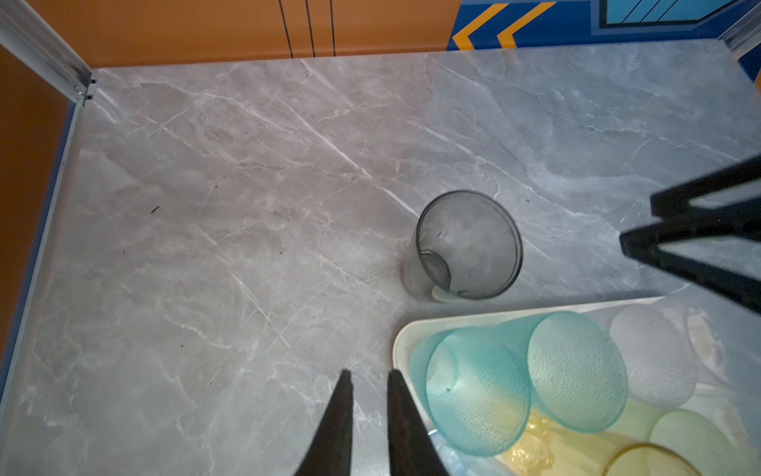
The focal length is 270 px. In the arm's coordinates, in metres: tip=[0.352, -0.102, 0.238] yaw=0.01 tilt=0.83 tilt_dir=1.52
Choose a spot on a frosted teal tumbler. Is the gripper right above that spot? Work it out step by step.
Frosted teal tumbler: at (469, 375)
Where the gripper would land: (355, 357)
Error right in the image ≈ 0.081 m
Error up in the image ≈ -0.009 m
Image right, in the arm's axes = (cos(yaw), sin(yaw)) = (cos(0.01), sin(0.01)) = (1.000, 0.010)
Image up, in the arm's axes = (-sin(yaw), cos(yaw)) = (-0.010, 1.000)
Move = error right × image right + error up × image up = 0.081 × (1.000, 0.010) + (-0.009) × (-0.010, 1.000) = (0.081, -0.008) m
Target = tip + move = (0.352, -0.102) + (0.081, -0.008) = (0.433, -0.110) m
Length of the move = √(0.081² + (-0.008)²) = 0.081 m
Lined up (within 0.02 m)? 0.081 ≥ 0.02, so no
